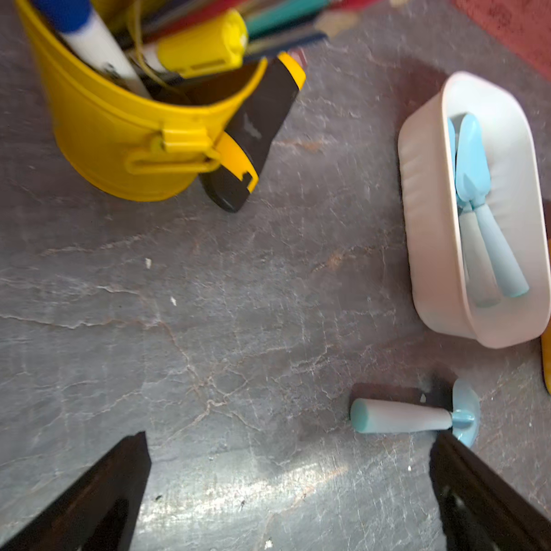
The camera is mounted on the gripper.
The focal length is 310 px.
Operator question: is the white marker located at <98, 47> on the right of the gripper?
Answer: no
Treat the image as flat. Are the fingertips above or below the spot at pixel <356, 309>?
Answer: below
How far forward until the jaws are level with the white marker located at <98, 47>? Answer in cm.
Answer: 7.1 centimetres
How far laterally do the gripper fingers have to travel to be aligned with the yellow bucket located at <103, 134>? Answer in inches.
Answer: 3.1 inches left
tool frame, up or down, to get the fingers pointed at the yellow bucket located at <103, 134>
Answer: up
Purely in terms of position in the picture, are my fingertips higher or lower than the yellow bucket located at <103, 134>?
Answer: lower
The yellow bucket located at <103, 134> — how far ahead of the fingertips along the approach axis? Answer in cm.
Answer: 8.1 centimetres
